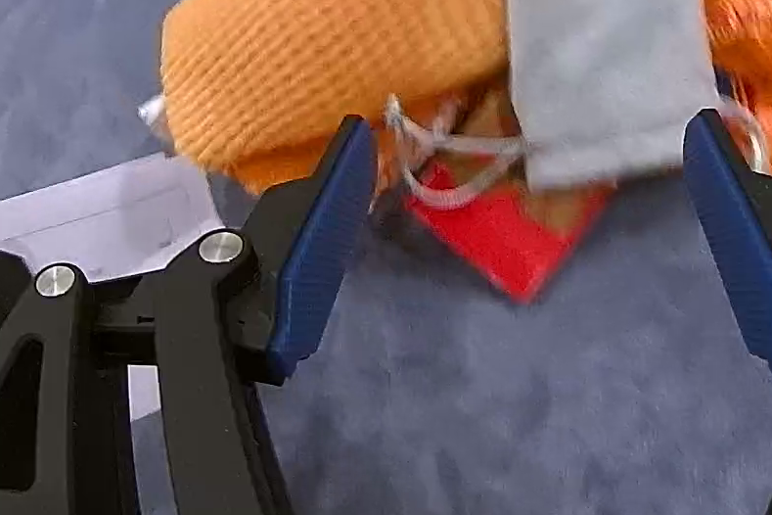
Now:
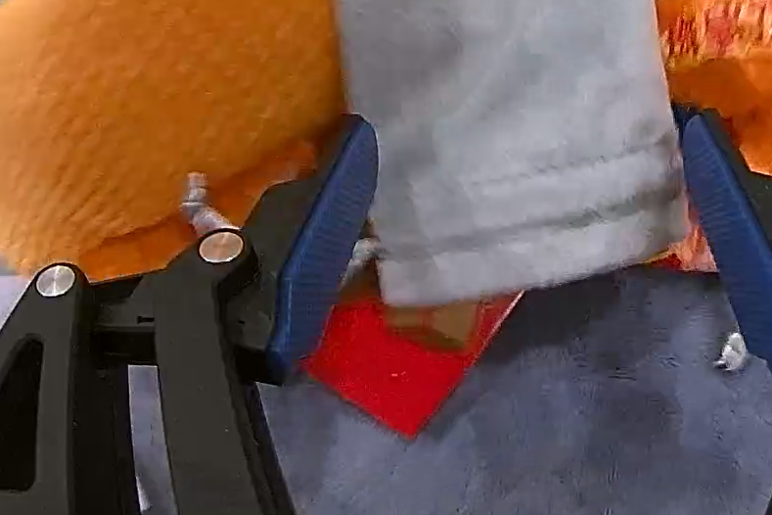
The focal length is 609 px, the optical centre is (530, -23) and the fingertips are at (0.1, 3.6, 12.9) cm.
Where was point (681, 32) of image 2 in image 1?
[719, 21]
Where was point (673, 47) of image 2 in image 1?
[714, 29]
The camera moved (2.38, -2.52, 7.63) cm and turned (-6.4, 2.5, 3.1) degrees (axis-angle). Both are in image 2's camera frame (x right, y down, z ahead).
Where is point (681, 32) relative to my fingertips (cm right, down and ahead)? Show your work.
Match in image 1: (719, 21)
Lens distortion: small
Corrected for the turn = (719, 21) rotated by (6.4, -2.5, -3.1) degrees = (690, -57)
Shift in y = -57 - 32 = -89 px
Pixels from centre = -57 - (-23) = -34 px
Depth = (focal length · move down - pixels from centre · move ahead) / shift = (609 · (-2.52) - (-34) · 7.63) / (-89) = (-1534.68 - (-259.42)) / (-89) = -1275.26 / (-89) = 14.3 cm
Right of the camera = (x - centre x) · depth / focal length = (681 - 530) · 14.3 / 609 = 3.5 cm
Down from the camera = (y - centre y) · depth / focal length = (32 - (-23)) · 14.3 / 609 = 1.3 cm
Offset = (right, down, depth) - fingertips = (3.5, 1.3, 14.3) - (0.1, 3.6, 12.9) = (3.4, -2.3, 1.4) cm
If I closed now, would that point be between the fingertips? no
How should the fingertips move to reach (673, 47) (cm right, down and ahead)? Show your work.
Match in image 1: (714, 29)
Lens distortion: small
Corrected for the turn = (714, 29) rotated by (6.4, -2.5, -3.1) degrees = (686, -49)
Shift in y = -49 - 47 = -96 px
Pixels from centre = -49 - (-23) = -26 px
Depth = (focal length · move down - pixels from centre · move ahead) / shift = (609 · (-2.52) - (-26) · 7.63) / (-96) = (-1534.68 - (-198.38)) / (-96) = -1336.3 / (-96) = 13.9 cm
Right of the camera = (x - centre x) · depth / focal length = (673 - 530) · 13.9 / 609 = 3.3 cm
Down from the camera = (y - centre y) · depth / focal length = (47 - (-23)) · 13.9 / 609 = 1.6 cm
Offset = (right, down, depth) - fingertips = (3.3, 1.6, 13.9) - (0.1, 3.6, 12.9) = (3.2, -2.0, 1.0) cm
If I closed now, would that point be between the fingertips? maybe
